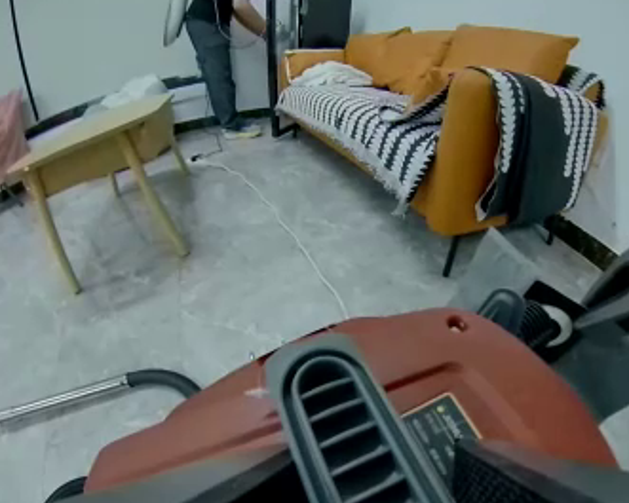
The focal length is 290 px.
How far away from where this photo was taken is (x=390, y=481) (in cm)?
5.6

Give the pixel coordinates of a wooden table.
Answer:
[107, 154]

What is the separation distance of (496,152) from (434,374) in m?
0.63

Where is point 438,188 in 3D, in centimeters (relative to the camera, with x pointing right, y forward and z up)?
(29.3, 66.0, 16.1)

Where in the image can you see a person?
(221, 12)

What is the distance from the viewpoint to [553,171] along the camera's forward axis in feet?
1.96

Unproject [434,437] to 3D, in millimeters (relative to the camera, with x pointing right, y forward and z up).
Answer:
(48, 97, -78)

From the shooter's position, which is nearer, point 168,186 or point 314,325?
point 314,325

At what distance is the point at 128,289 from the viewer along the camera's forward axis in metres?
0.90

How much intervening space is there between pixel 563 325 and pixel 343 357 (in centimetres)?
28.4

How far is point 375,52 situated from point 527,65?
99.3 cm

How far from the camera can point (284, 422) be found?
7.3cm

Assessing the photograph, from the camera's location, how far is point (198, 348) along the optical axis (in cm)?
67.7

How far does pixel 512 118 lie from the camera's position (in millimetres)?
507

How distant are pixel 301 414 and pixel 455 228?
2.398 ft

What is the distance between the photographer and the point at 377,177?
0.88 meters

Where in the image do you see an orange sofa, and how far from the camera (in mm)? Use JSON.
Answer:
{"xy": [468, 107], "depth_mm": 523}

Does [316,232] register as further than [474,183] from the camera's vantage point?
Yes

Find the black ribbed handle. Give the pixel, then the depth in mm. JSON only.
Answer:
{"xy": [363, 486], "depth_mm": 58}

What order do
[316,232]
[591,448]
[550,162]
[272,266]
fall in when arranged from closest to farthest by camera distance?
[591,448] → [550,162] → [272,266] → [316,232]

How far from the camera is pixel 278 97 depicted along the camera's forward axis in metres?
1.89
